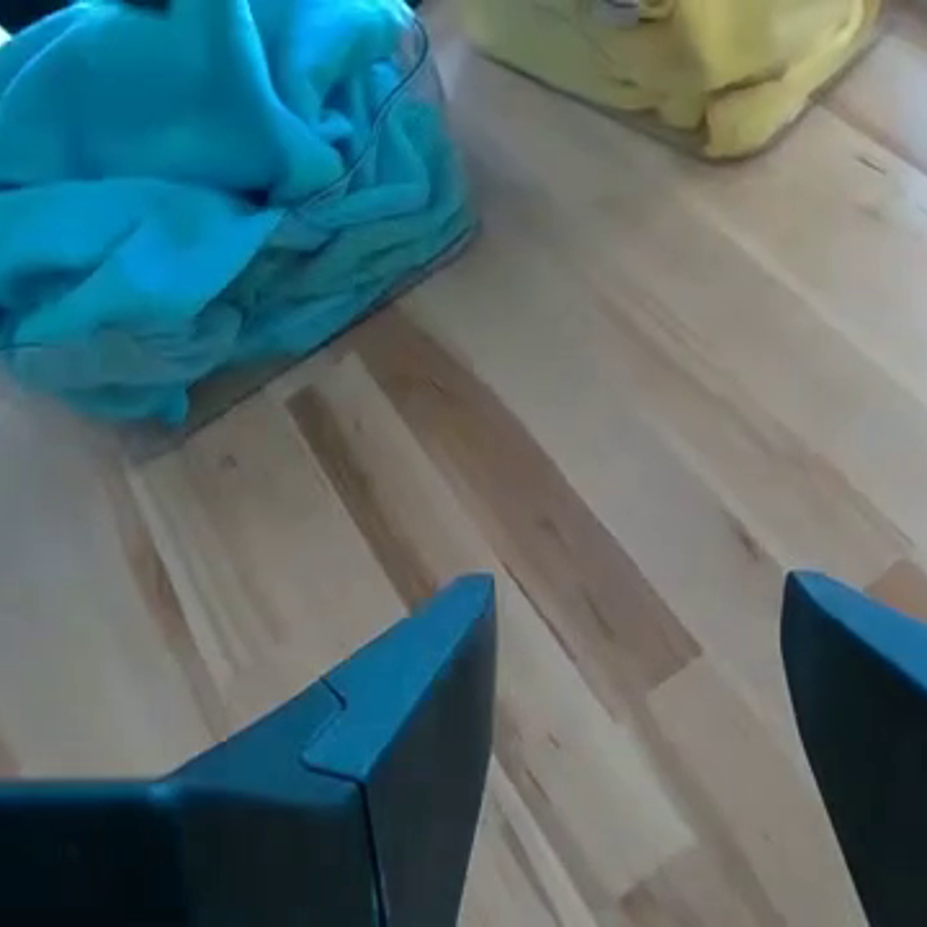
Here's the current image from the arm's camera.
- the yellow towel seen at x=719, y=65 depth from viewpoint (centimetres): 38.3
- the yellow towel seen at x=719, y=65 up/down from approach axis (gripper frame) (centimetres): up: 9.4
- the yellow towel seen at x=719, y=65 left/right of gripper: right
